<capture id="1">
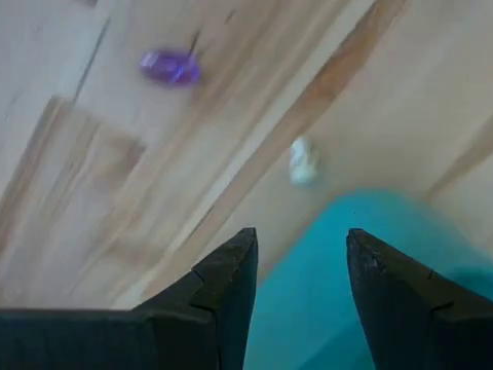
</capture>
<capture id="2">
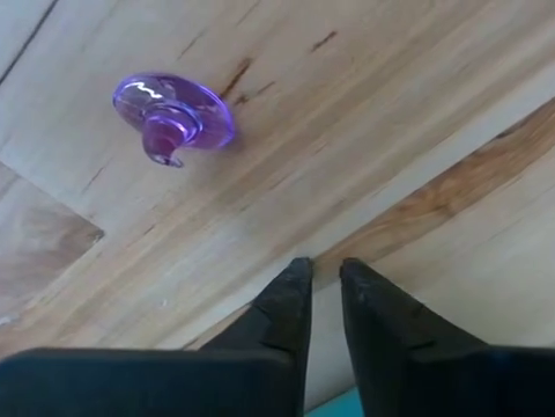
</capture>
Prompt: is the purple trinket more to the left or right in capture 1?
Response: Left

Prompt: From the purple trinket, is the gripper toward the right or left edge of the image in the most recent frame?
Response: Right

